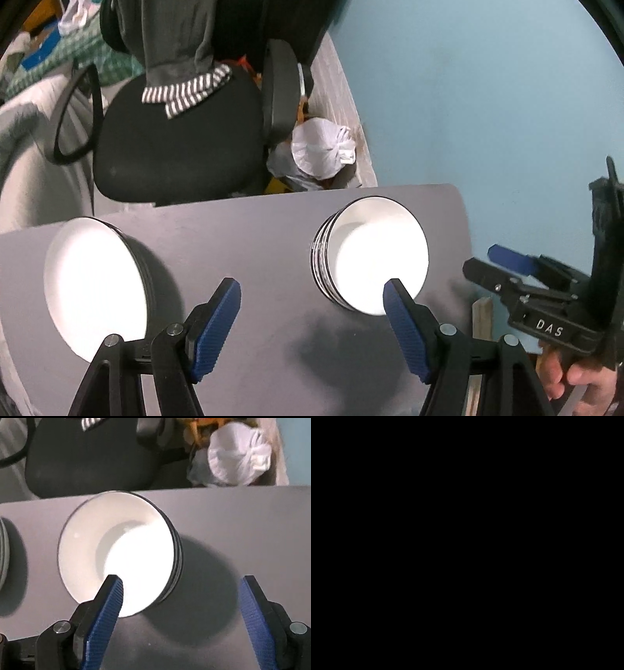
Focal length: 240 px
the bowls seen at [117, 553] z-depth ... 25.3 cm
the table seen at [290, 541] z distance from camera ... 24.2 cm
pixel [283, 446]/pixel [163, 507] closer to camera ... pixel [163, 507]
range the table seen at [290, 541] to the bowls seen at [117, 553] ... 19.2 cm
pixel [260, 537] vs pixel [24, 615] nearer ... pixel [260, 537]
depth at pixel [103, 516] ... 23.2 cm
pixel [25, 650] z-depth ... 7.6 cm
